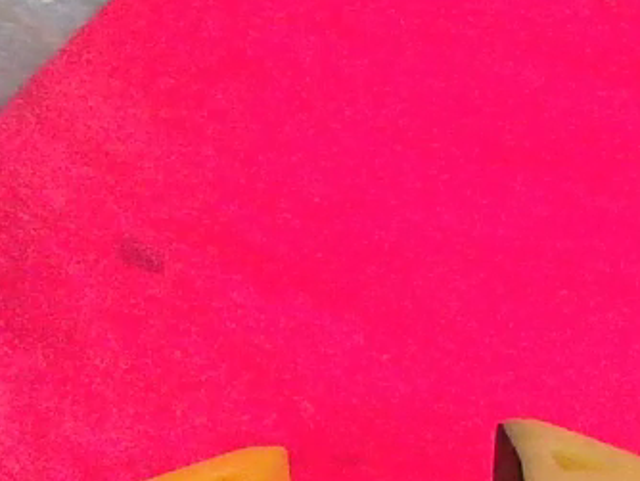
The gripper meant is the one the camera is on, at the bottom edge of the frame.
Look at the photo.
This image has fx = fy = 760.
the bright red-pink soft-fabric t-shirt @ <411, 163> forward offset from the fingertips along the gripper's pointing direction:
12.1 centimetres.
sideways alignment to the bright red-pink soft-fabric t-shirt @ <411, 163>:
Right: 0.5 centimetres.
